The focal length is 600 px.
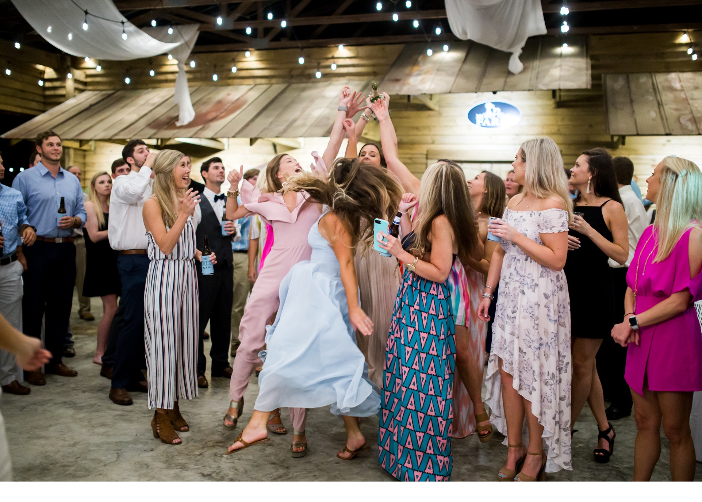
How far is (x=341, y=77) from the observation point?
9.71 m

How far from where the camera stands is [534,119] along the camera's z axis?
8840 millimetres

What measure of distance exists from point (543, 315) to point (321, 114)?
599 centimetres

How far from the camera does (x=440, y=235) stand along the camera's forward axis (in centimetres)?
284

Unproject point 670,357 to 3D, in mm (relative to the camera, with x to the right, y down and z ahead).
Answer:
(1323, 441, 2472)

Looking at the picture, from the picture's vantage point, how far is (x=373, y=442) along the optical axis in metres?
3.54

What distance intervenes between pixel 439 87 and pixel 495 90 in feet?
2.31

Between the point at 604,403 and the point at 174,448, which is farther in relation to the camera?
the point at 604,403

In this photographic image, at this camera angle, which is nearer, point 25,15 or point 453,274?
point 453,274

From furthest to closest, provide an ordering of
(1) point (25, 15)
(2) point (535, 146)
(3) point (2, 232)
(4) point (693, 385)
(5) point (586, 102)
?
(5) point (586, 102)
(1) point (25, 15)
(3) point (2, 232)
(2) point (535, 146)
(4) point (693, 385)

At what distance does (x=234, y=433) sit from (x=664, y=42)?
8.03 m

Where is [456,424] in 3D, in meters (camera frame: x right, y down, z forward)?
(0.63, 1.03, 3.54)

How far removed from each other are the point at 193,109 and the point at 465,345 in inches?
267

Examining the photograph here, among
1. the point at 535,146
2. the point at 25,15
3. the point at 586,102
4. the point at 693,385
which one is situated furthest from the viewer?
the point at 586,102

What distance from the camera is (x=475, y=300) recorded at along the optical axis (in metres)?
3.79

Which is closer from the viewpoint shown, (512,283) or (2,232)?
(512,283)

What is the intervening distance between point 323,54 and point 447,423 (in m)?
8.16

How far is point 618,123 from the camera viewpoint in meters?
7.15

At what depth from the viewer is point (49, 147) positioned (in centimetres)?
459

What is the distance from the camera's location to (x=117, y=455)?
128 inches

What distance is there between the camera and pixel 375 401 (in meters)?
3.07

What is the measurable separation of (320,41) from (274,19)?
3.89ft

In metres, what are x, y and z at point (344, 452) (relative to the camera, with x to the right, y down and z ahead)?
(-0.04, 1.10, 3.26)
